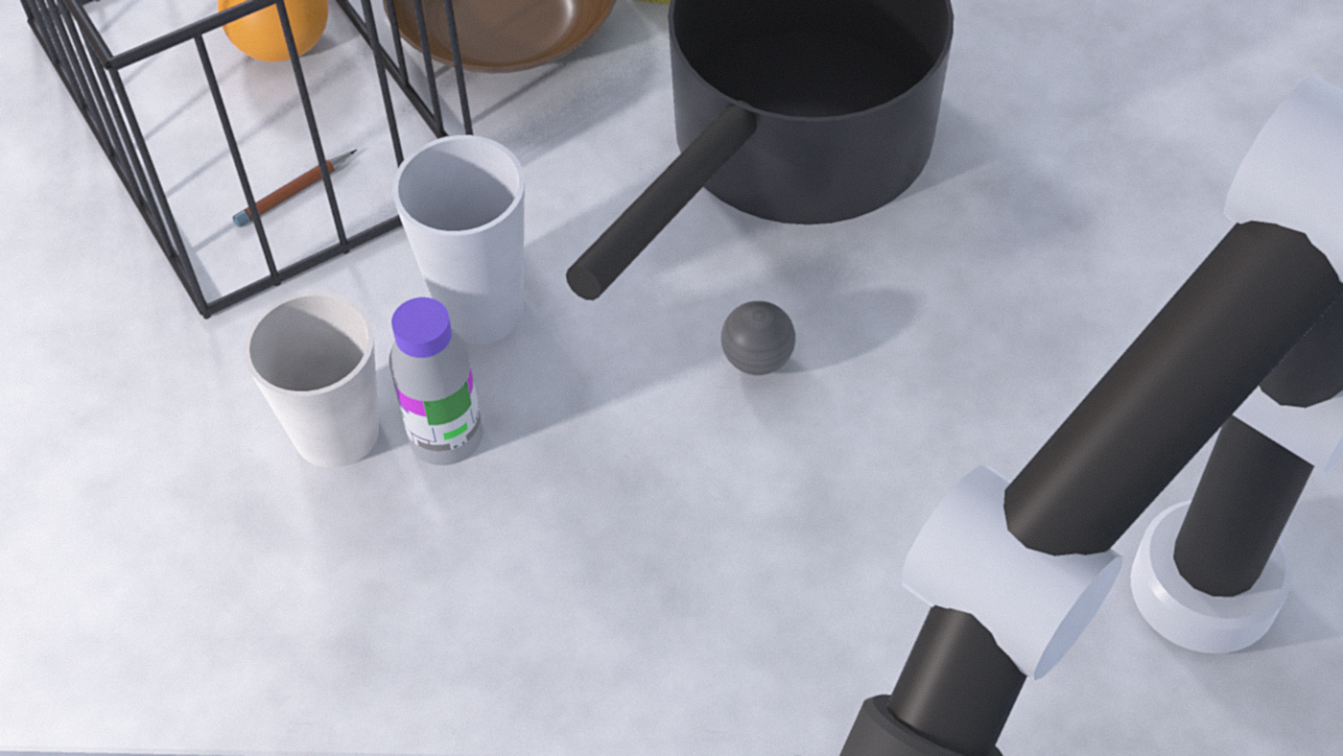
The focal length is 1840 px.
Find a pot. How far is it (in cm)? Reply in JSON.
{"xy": [796, 81], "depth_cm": 119.0}
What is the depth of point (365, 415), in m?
1.005
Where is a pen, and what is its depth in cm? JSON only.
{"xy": [289, 190], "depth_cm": 114.2}
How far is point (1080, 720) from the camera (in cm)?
93.7
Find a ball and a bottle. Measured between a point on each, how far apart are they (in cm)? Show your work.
Ball: at (758, 338), depth ~ 103.1 cm
Bottle: at (434, 383), depth ~ 97.0 cm
Gap across the image ~ 17.5 cm
Depth gap = 103.1 - 97.0 = 6.1 cm
Total distance = sqrt(gap across the image**2 + depth gap**2) = sqrt(17.5**2 + 6.1**2) = 18.5 cm
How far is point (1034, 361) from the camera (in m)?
1.065
